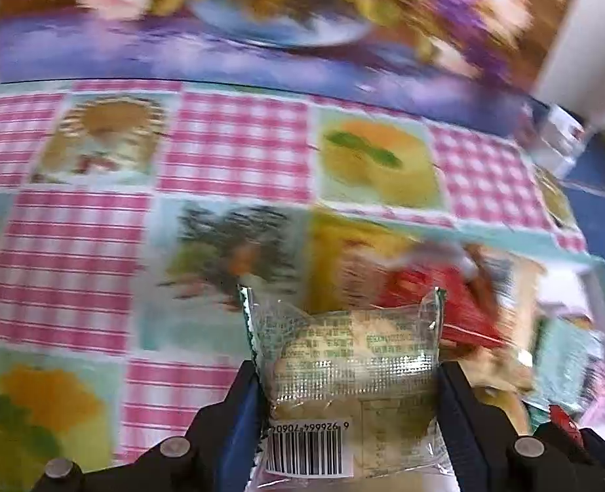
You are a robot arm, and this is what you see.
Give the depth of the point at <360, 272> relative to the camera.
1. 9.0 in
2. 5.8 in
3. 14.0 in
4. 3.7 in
1. 9.0 in
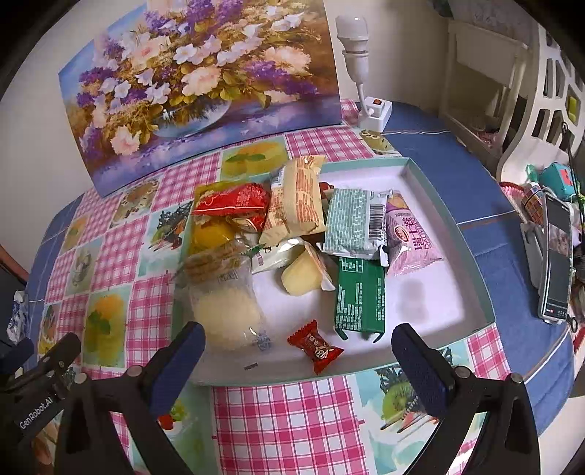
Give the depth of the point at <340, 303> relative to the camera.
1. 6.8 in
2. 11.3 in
1. 6.8 in
